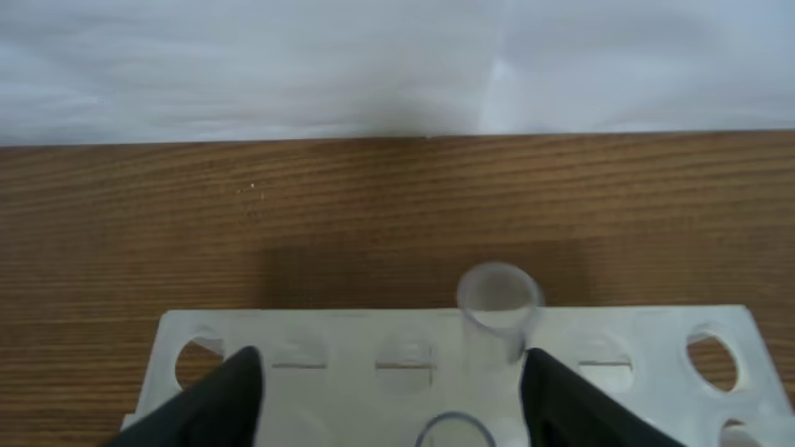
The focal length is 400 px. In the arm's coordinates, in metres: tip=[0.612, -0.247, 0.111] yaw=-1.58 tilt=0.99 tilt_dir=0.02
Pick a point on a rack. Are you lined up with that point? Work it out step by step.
Rack: at (324, 360)
Spot straight below the gripper: (392, 383)
Error right in the picture ~ -0.020 m
Error up in the picture ~ 0.005 m
Picture right, in the arm's axes = (cos(yaw), sin(yaw)) = (cos(-1.58), sin(-1.58)) = (-0.009, -1.000)
Picture up, in the arm's axes = (-sin(yaw), cos(yaw)) = (1.000, -0.009)
Move = error right * picture right + error up * picture up = -0.020 * (-0.009, -1.000) + 0.005 * (1.000, -0.009) = (0.005, 0.020) m
New position = tip + move = (0.612, -0.247) + (0.005, 0.020) = (0.617, -0.227) m
Distance to move = sqrt(0.005**2 + 0.020**2) = 0.021 m
Lined up (within 0.02 m)? 0.021 >= 0.02, so no
